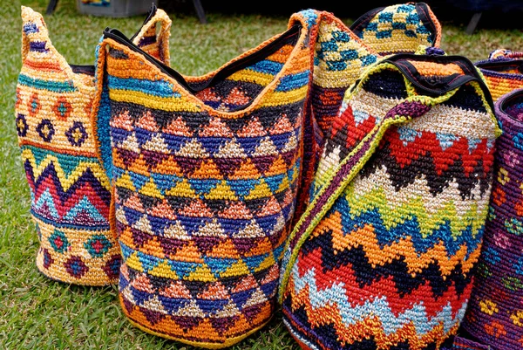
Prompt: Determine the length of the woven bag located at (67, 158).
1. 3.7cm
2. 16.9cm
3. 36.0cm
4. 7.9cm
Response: 3

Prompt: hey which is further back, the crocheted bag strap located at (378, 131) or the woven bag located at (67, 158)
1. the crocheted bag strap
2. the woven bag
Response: 2

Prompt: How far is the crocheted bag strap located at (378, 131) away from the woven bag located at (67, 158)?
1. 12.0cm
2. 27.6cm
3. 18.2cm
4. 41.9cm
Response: 4

